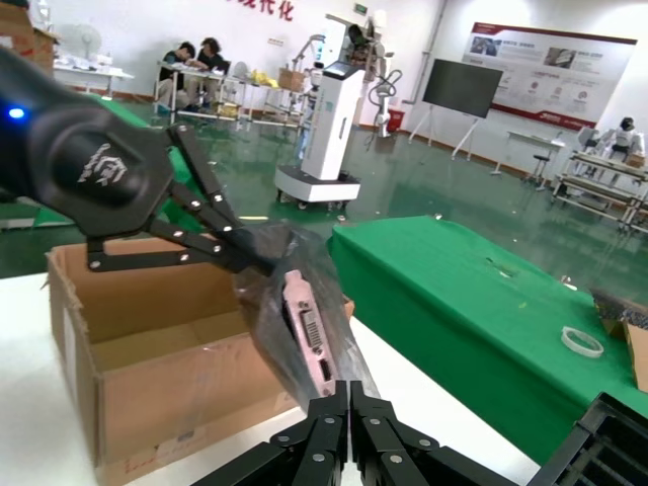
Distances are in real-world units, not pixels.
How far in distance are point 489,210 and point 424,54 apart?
375.1 centimetres

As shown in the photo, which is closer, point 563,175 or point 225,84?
point 225,84

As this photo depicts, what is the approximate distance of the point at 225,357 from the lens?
16.39 inches

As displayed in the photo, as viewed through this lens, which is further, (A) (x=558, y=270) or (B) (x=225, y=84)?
(B) (x=225, y=84)

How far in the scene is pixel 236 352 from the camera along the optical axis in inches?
16.66

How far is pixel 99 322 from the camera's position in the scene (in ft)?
1.841

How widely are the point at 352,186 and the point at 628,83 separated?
4.866 m

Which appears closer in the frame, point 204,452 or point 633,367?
point 204,452

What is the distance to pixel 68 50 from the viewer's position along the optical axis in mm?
4386

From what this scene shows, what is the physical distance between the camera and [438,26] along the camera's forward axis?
713.1 centimetres

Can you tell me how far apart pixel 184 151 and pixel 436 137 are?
783.0 cm

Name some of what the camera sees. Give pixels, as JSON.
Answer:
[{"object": "graphics card", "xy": [306, 335]}]

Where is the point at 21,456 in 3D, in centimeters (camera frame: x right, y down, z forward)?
(-32.2, 22.3, 41.5)

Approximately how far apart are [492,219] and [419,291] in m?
3.858

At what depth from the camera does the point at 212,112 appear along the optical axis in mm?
5282

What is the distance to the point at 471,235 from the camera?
5.000 ft

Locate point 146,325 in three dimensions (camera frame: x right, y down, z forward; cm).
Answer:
(-27.9, 12.4, 61.2)

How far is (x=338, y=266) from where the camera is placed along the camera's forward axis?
124.5 cm
